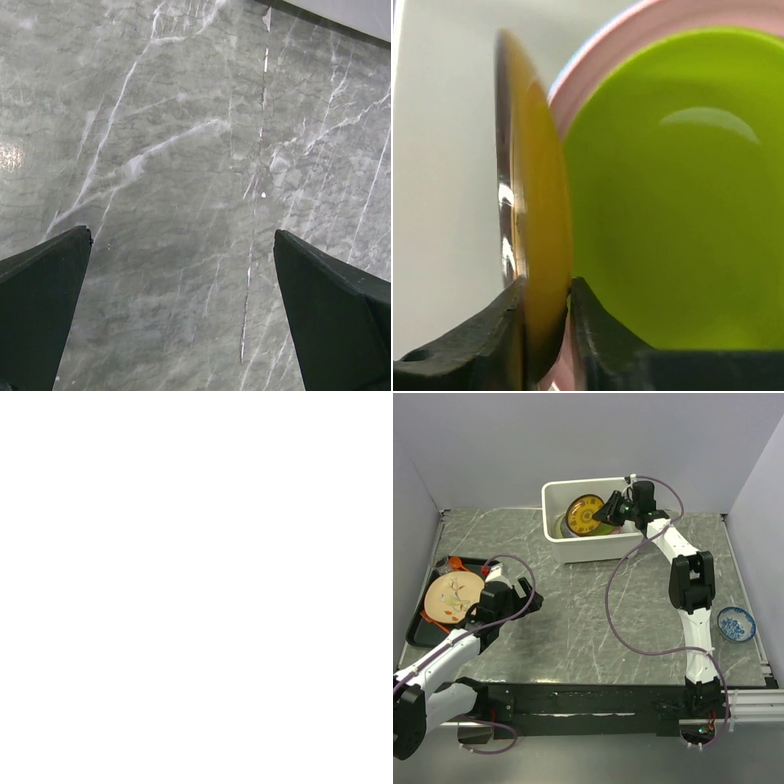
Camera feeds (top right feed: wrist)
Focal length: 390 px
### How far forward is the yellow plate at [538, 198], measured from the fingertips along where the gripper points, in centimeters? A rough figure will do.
1

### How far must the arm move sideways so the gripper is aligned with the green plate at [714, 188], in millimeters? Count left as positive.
-69

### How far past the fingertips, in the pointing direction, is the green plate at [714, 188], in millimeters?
40

